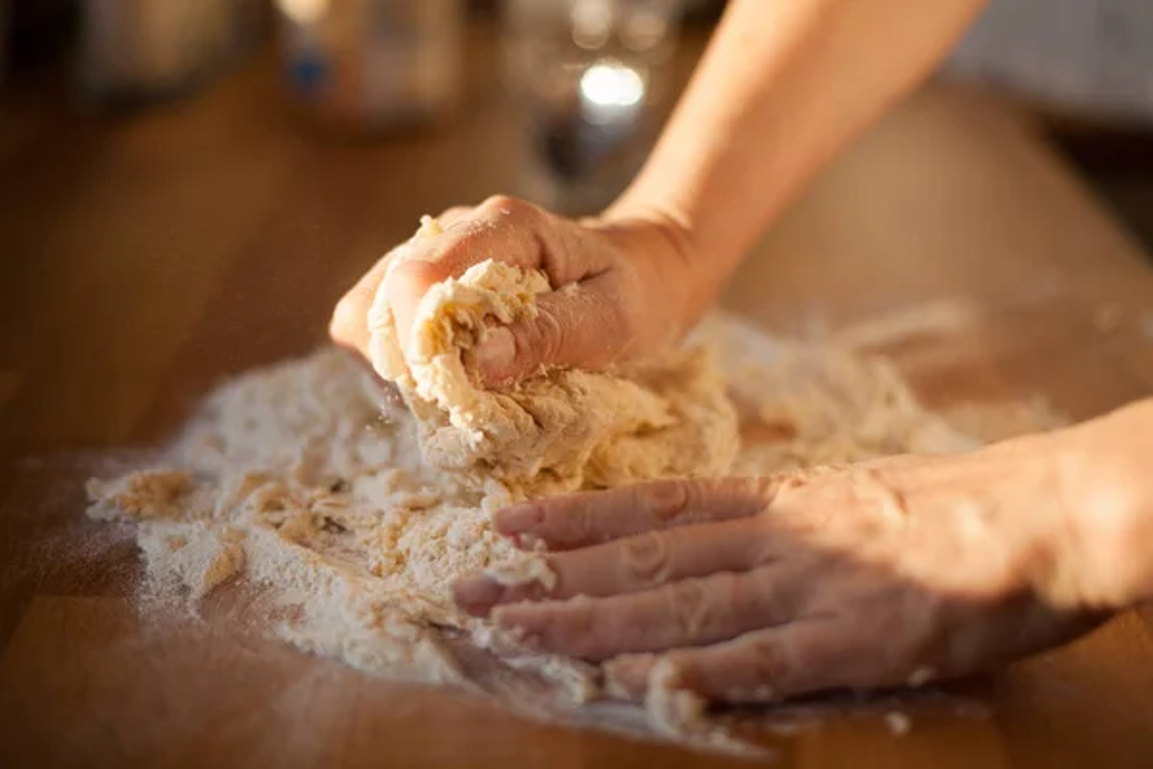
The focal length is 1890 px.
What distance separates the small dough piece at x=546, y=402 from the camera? Close to 61.0 cm.
